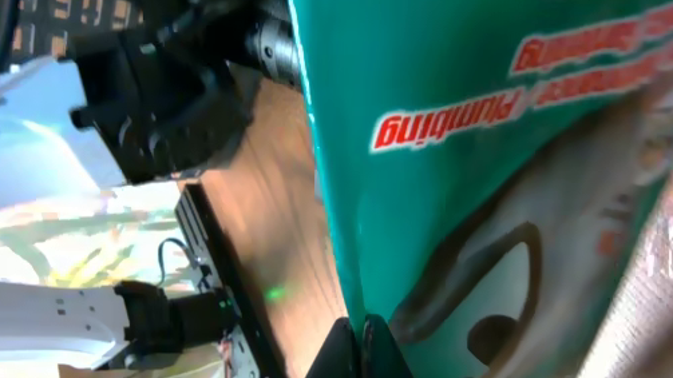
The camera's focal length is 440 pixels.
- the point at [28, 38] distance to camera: 35.6 cm.
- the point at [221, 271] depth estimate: 55.6 cm.
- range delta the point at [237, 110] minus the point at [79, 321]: -16.8 cm.
